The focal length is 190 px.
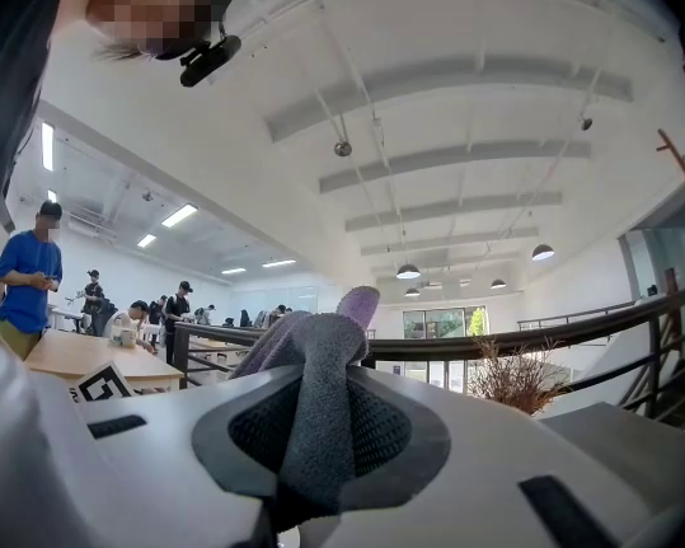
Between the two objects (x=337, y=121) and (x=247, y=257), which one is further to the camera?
(x=247, y=257)

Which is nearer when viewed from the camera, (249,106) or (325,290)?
(249,106)

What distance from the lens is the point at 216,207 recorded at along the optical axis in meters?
1.734

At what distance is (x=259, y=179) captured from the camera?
2.289 meters

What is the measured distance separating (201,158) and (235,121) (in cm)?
82.2

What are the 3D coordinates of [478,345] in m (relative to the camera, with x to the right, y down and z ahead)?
(0.464, 0.238, 0.568)

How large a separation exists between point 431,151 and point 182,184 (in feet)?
11.974

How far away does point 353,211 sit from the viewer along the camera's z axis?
4.726 metres

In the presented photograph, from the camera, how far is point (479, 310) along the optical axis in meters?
6.498

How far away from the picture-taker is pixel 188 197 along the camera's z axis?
1512 millimetres

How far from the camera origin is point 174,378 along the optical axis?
0.730 m

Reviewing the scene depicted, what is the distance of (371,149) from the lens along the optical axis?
2.926 metres

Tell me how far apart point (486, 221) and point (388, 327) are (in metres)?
4.898

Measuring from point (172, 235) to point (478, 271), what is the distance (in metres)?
11.038

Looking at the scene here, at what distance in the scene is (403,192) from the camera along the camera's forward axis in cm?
397.1

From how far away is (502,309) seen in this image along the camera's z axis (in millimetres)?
6111

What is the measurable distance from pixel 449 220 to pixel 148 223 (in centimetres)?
866.5

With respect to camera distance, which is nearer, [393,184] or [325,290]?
[393,184]

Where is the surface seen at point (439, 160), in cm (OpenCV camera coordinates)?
(173.3, -198.2, 297.0)

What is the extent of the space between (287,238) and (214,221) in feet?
11.239

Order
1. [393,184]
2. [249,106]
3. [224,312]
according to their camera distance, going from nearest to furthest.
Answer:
[249,106] → [393,184] → [224,312]

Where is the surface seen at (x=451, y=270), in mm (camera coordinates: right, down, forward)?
(4124, -146, 6831)

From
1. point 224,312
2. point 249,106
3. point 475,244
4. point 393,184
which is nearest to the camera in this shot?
point 249,106
